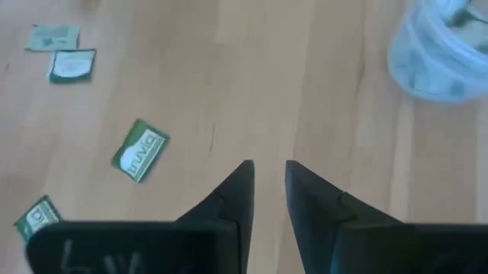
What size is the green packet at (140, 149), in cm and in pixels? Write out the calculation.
Real size: about 4.9 cm
Opposite edges: (126, 173), (154, 128)
Size in pixels = sqrt((154 - 126)^2 + (173 - 128)^2) = 53 px
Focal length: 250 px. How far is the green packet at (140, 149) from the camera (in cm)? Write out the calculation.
Depth = focal length * real size / size in pixels = 250 * 4.9 / 53 = 23.1 cm
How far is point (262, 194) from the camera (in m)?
0.21
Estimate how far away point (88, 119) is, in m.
0.25
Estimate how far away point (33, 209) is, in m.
0.24
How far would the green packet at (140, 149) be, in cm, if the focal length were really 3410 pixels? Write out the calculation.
Depth = focal length * real size / size in pixels = 3410 * 4.9 / 53 = 315.3 cm
